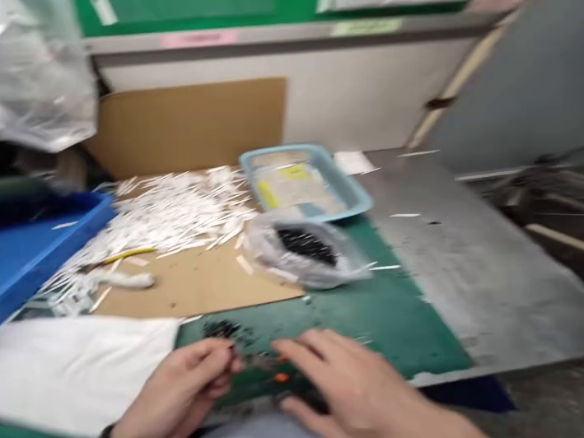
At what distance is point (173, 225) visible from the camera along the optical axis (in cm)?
52.9

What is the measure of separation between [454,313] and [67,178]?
74.3 cm

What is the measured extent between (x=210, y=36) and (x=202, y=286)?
53.4cm

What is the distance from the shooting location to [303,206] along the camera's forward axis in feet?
1.935

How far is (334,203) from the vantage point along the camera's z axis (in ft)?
2.004

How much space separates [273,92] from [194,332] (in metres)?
0.568

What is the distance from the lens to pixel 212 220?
1.796 ft

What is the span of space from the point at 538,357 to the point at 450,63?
2.284 ft

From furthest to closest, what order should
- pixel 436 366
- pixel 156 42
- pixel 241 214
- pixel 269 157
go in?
pixel 269 157 > pixel 241 214 > pixel 436 366 > pixel 156 42

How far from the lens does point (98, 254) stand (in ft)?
1.562

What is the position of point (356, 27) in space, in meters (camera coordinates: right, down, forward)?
(0.102, -0.400, 0.393)

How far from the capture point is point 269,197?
59.5 centimetres

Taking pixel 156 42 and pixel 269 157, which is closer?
pixel 156 42

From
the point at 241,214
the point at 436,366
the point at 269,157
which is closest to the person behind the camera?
the point at 436,366

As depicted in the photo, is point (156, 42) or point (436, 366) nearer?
point (156, 42)

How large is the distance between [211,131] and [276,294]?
0.461 meters

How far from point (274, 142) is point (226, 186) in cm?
18.6

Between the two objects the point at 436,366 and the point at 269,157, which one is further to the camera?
the point at 269,157

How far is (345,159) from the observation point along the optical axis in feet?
2.417

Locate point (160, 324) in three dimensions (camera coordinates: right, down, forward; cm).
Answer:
(-20.7, 22.0, 40.9)

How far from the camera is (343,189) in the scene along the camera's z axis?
0.602 metres

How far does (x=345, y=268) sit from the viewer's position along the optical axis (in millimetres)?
483

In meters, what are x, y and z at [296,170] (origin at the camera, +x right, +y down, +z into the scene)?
(0.011, -0.169, 0.671)
